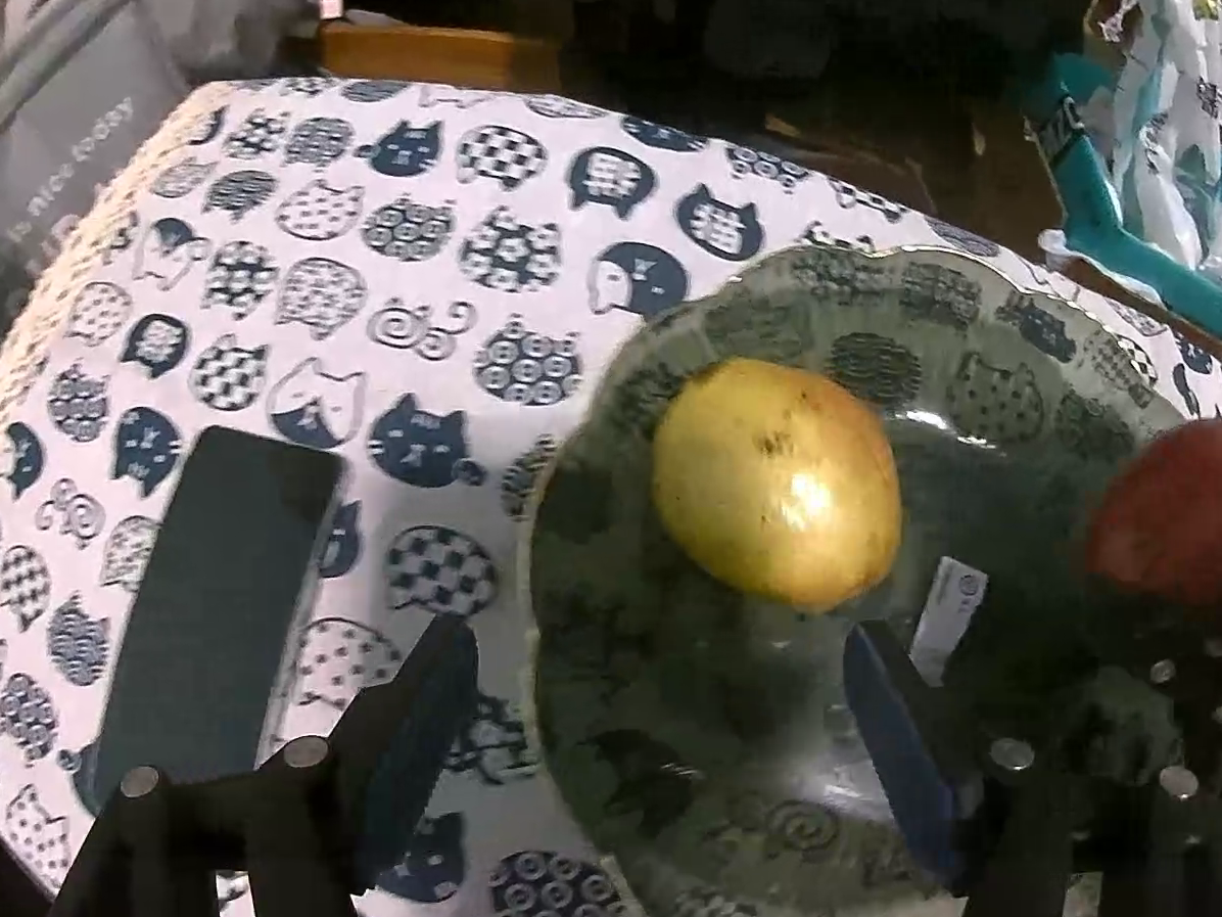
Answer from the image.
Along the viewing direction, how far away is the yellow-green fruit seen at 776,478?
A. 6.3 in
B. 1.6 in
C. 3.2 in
A. 6.3 in
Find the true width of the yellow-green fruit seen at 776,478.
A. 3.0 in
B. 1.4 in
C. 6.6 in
A. 3.0 in
